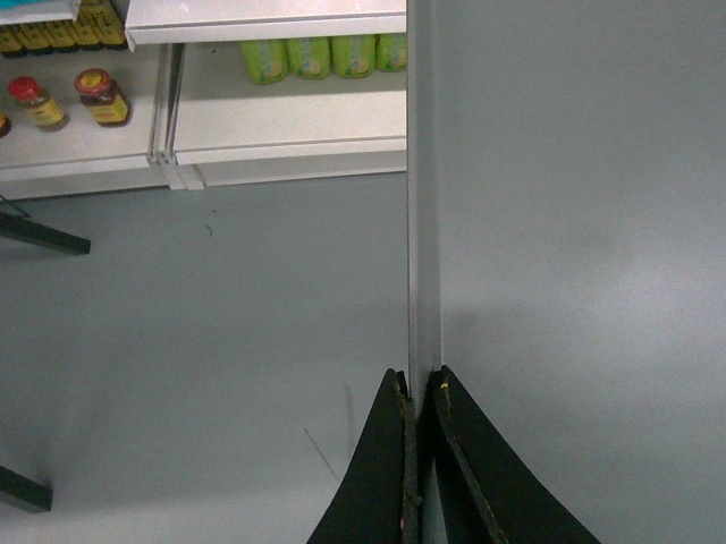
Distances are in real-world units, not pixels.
<question>how far apart the spot at pixel (661, 393) and the spot at pixel (617, 105)</question>
<answer>7.7 cm</answer>
<question>Along the camera's viewing axis, how much farther is the spot at pixel (661, 393) than the spot at pixel (360, 449)?</question>
<answer>3.2 cm</answer>
<question>Depth estimate for the spot at pixel (285, 73), please.</question>
<answer>103.6 cm</answer>
<question>Depth to the spot at pixel (547, 139), please.</question>
<answer>12.0 cm</answer>
<question>The spot at pixel (441, 188): less than 5.3 cm from camera? (yes/no)</question>
<answer>no</answer>
<question>Camera distance of the spot at pixel (705, 19)?</question>
<answer>13.4 cm</answer>
<question>depth of the spot at pixel (617, 105)</question>
<answer>12.6 cm</answer>
